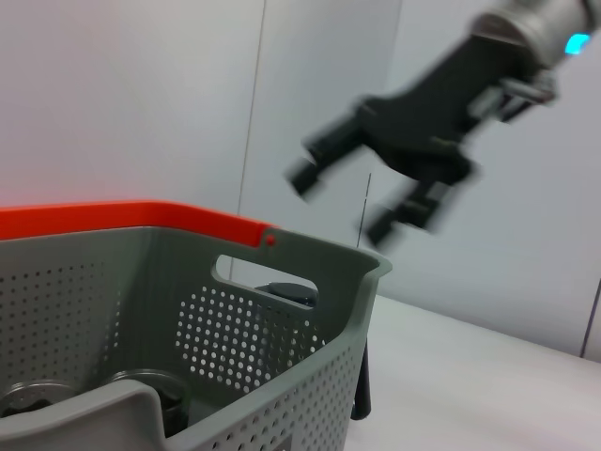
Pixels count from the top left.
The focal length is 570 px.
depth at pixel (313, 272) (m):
0.486
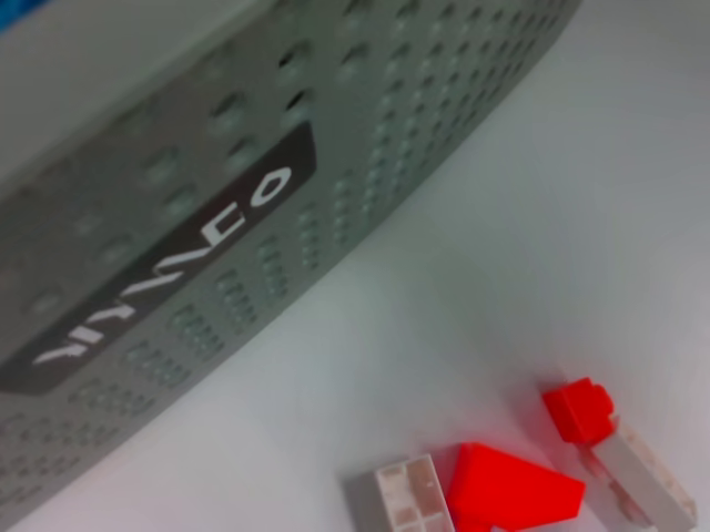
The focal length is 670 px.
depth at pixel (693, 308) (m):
0.208
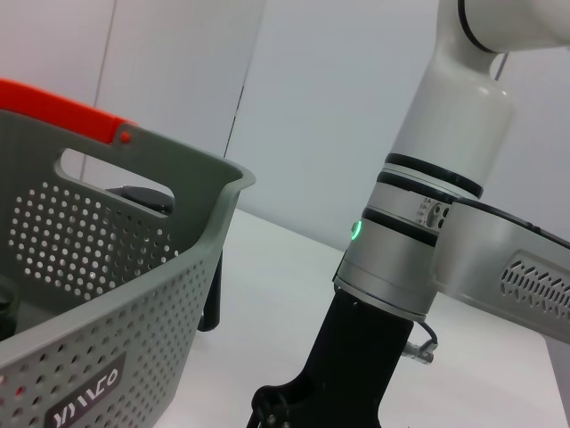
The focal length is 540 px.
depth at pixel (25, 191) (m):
0.459
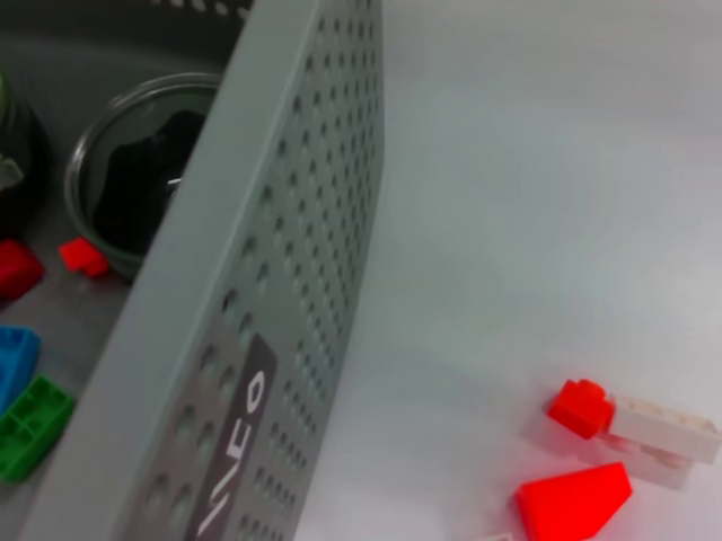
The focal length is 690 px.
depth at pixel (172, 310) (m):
0.083
